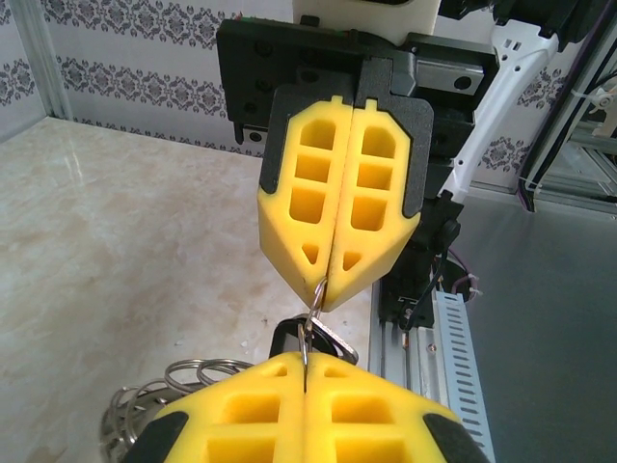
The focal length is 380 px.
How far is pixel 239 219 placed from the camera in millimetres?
609

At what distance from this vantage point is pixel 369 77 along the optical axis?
12.4 cm

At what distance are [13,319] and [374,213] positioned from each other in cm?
47.7

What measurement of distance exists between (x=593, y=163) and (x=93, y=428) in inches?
44.85

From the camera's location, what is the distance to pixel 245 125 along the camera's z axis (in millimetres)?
172

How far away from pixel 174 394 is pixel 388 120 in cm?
36.3

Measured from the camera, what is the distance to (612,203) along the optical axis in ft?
2.583

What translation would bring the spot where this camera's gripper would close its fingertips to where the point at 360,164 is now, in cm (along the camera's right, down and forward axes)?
(1.7, -5.6, 2.4)

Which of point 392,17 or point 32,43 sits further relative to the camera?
point 32,43

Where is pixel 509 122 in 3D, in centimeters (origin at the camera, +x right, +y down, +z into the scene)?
(38.6, -21.0, 70.0)

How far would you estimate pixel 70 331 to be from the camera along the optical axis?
0.424 m

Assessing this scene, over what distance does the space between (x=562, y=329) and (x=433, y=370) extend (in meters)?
0.214

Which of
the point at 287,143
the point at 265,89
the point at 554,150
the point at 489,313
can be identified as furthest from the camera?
the point at 554,150

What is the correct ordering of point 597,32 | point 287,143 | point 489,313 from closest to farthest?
1. point 287,143
2. point 489,313
3. point 597,32

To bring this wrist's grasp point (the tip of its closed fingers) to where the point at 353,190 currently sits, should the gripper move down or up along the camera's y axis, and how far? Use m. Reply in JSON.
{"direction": "up", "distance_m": 0.048}

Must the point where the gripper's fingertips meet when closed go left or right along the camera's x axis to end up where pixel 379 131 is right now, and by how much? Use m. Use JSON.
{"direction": "right", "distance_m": 0.024}

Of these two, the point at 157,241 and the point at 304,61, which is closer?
the point at 304,61

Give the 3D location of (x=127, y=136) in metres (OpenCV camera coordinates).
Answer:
(-0.356, -0.201, 0.771)

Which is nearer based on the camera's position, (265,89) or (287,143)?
(287,143)

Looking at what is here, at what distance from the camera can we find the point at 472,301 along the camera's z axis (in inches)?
20.79

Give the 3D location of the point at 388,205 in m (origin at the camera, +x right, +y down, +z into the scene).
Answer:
(0.026, -0.009, 0.115)

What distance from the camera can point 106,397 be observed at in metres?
0.372

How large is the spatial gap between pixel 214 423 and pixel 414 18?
0.139m

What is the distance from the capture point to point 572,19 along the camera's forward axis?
0.366 metres

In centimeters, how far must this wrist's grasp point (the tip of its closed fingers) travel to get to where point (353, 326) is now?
39.4

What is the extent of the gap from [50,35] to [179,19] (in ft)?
0.951

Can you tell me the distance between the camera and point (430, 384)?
425mm
